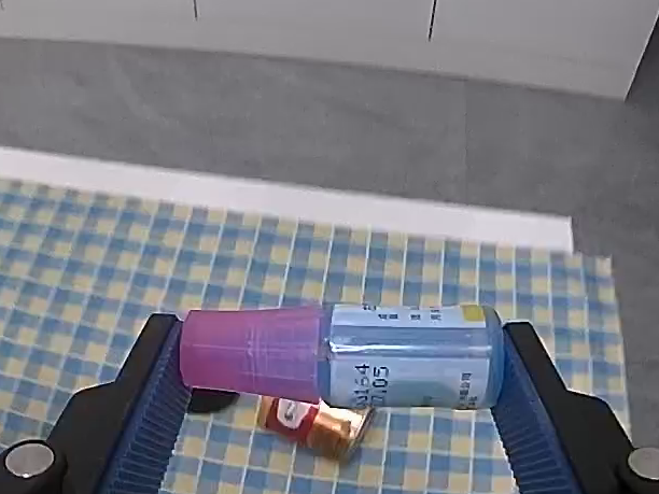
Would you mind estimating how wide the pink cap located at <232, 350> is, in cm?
1.5 cm
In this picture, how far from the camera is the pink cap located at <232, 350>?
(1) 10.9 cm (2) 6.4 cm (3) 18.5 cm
(1) 10.9 cm
